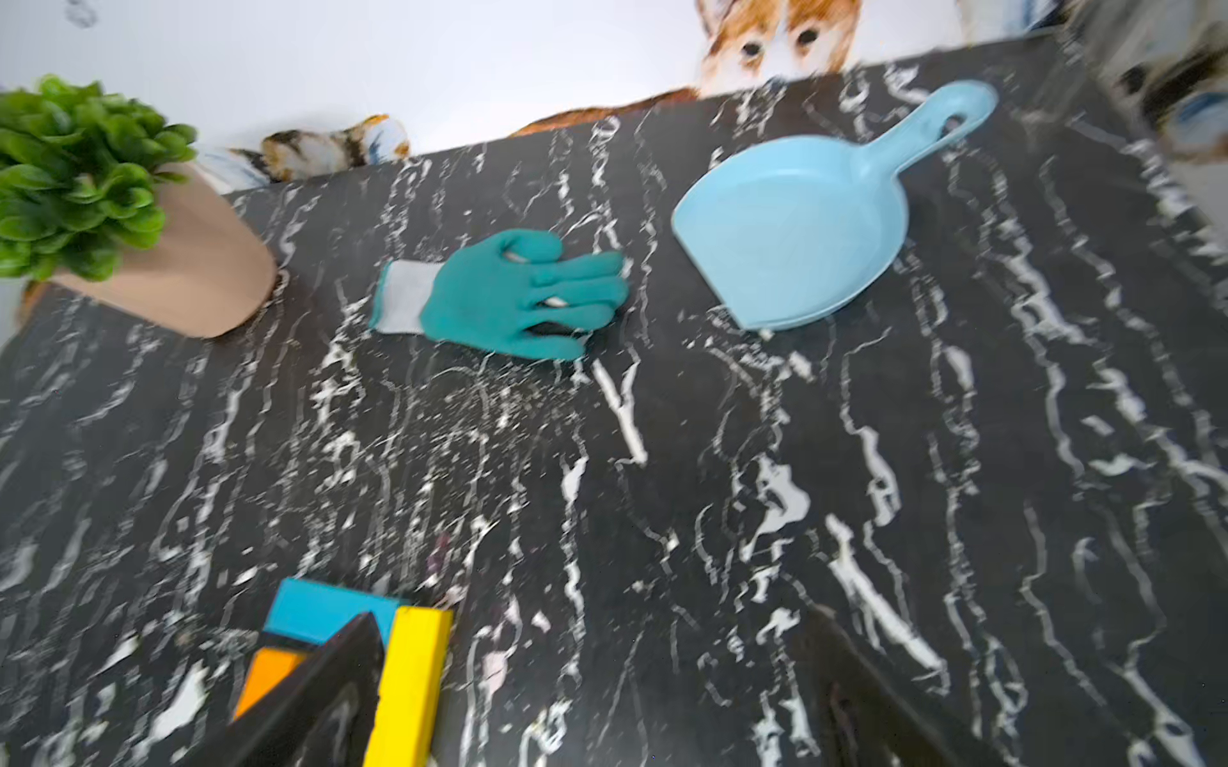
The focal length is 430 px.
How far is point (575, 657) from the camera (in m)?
0.24
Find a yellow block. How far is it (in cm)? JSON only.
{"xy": [398, 696], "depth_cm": 23.8}
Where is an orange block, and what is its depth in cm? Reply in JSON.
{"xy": [275, 661], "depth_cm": 26.2}
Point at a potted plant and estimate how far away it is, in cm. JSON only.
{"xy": [117, 225], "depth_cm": 29.2}
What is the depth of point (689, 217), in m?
0.34
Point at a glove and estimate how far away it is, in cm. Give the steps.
Pixel: (505, 275)
Opposite edges: (492, 350), (514, 230)
Apparent size = √((514 − 492)² + (350 − 230)²) = 122 px
Real size ≈ 9.9 cm
Depth = focal length × real size ÷ apparent size = 430 × 9.9 ÷ 122 = 34.9 cm
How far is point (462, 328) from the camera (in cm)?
33.3
